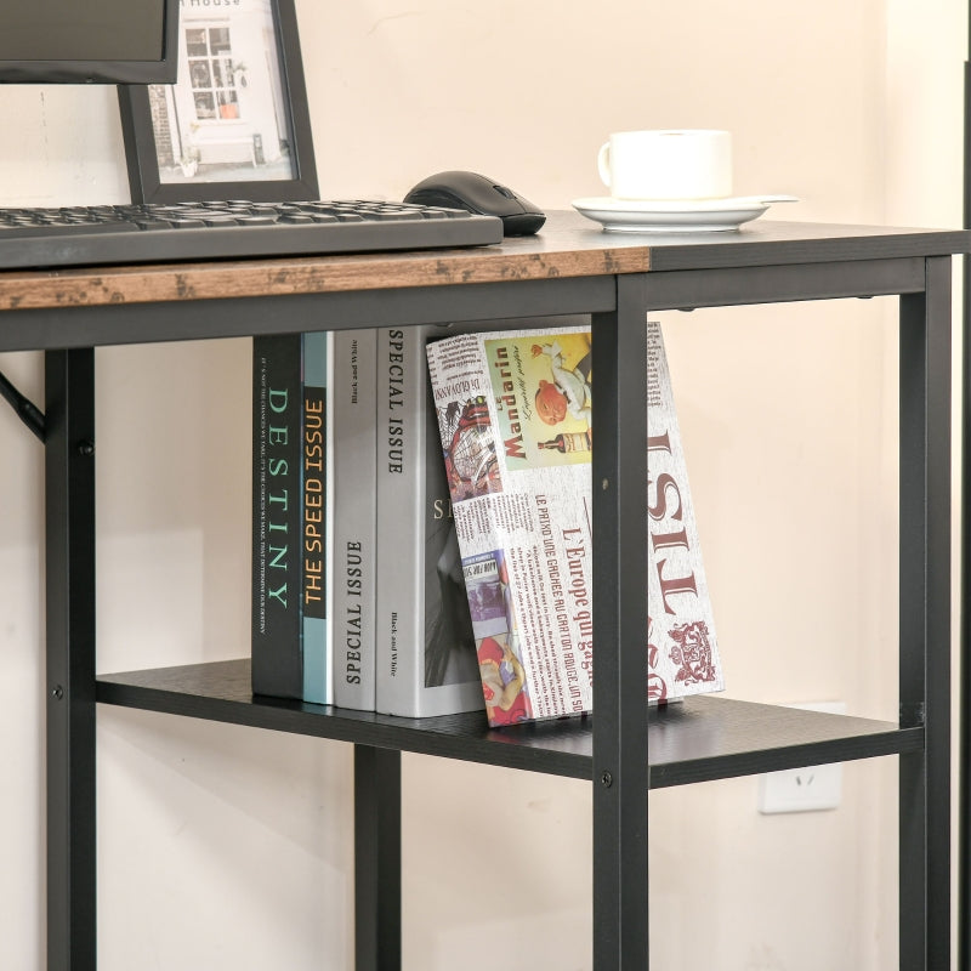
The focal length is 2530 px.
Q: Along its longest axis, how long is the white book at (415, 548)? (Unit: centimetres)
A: Maybe 28.7 centimetres.
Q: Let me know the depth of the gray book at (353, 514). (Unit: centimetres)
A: Its depth is about 192.9 centimetres.
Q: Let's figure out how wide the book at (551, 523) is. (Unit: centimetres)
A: Around 17.4 centimetres, I'd say.
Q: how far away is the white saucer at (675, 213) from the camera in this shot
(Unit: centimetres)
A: Maybe 177.9 centimetres.
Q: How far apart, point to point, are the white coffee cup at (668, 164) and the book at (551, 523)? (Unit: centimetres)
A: Just about 28.0 centimetres.
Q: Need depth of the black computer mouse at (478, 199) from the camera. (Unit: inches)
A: Approximately 70.4 inches.
